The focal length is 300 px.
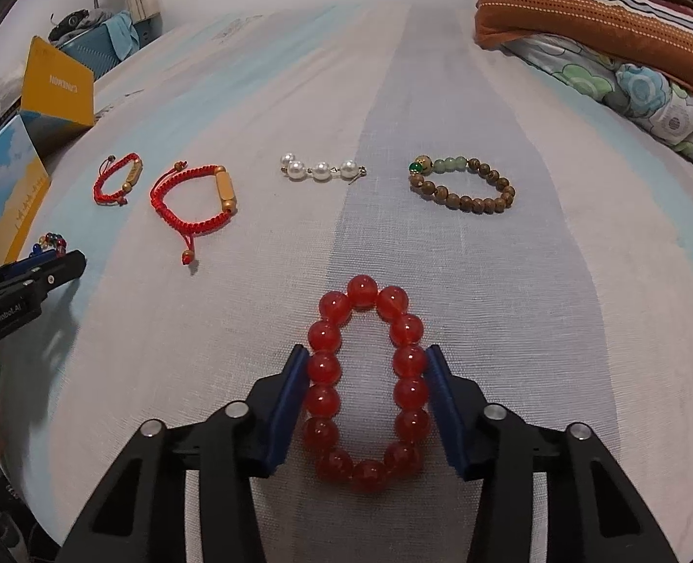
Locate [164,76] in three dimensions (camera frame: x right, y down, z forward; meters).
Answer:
(-0.402, -0.433, 0.442)

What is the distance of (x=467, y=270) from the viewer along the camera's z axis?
0.455ft

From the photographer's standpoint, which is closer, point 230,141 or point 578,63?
point 230,141

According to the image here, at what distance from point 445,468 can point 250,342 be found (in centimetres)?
9.4

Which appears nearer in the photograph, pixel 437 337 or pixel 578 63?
pixel 437 337

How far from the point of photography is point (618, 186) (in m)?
0.187

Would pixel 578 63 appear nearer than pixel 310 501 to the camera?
No

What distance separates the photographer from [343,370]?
0.383ft

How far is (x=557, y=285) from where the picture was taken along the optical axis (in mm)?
132

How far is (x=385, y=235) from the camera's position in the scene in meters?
0.150

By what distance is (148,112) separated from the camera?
30.0 centimetres

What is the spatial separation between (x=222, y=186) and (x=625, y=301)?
258 millimetres

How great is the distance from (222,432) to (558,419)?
12.9 cm

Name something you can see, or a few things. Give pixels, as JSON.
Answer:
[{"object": "red bead bracelet", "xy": [368, 381]}, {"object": "brown wooden bead bracelet", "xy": [465, 187]}]

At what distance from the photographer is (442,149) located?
0.646ft

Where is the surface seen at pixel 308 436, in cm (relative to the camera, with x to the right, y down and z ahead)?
(-1.4, 5.6, 9.8)

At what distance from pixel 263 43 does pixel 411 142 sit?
0.562 metres

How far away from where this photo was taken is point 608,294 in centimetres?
12.6
